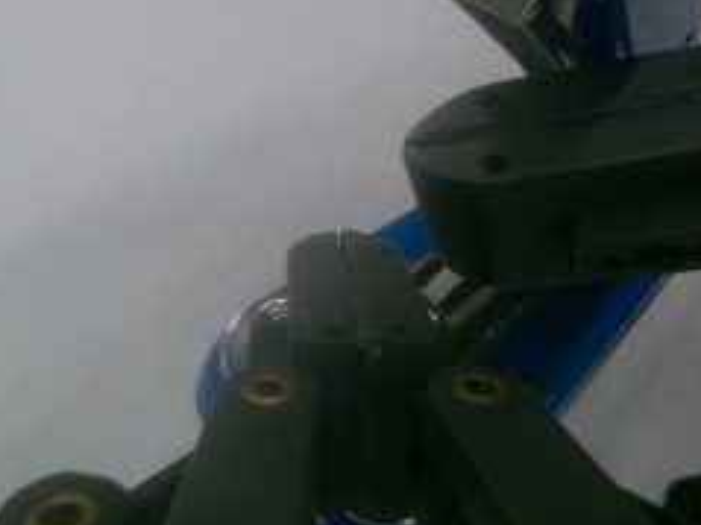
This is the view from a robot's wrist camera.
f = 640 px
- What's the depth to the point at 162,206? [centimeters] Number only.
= 16.3
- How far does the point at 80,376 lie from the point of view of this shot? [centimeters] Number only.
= 13.0
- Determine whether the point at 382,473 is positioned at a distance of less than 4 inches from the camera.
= Yes.
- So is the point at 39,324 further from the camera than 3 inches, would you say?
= Yes.
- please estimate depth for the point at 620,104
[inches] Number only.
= 3.1
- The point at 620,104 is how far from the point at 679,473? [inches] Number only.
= 3.7
